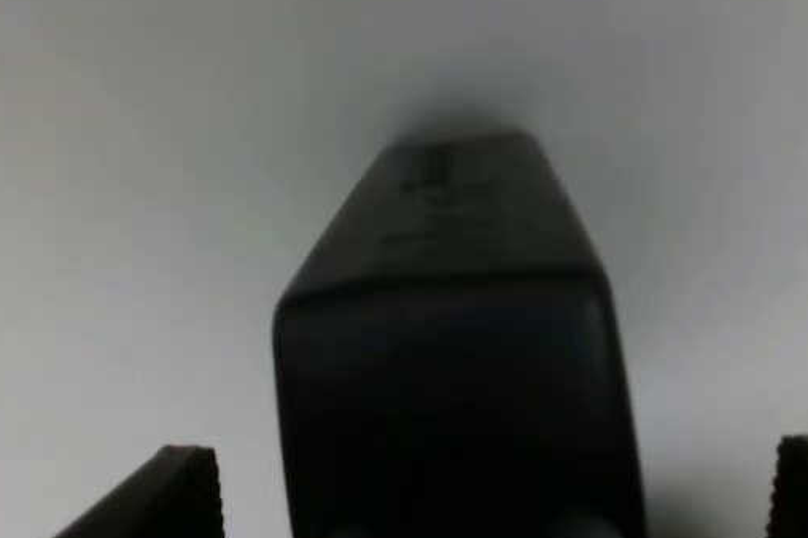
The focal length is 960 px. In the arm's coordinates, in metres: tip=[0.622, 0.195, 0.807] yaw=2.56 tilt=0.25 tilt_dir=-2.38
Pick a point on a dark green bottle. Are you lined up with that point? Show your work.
Dark green bottle: pixel (454, 311)
Where the gripper would land: (468, 333)
Offset right in the picture ≈ -0.006 m
Offset up in the picture ≈ 0.028 m
Picture right, in the arm's axes = (cos(yaw), sin(yaw)) = (cos(2.56), sin(2.56)) = (-0.836, 0.549)
Picture up, in the arm's axes = (-sin(yaw), cos(yaw)) = (-0.549, -0.836)
Move = offset right · picture right + offset up · picture up = -0.006 · (-0.836, 0.549) + 0.028 · (-0.549, -0.836) = (-0.010, -0.027) m
Target = tip + move = (0.622, 0.195) + (-0.010, -0.027) = (0.612, 0.168) m
Length of the move = √((-0.010)² + (-0.027)²) = 0.029 m
Lined up (within 0.02 m)? 0.029 ≥ 0.02, so no
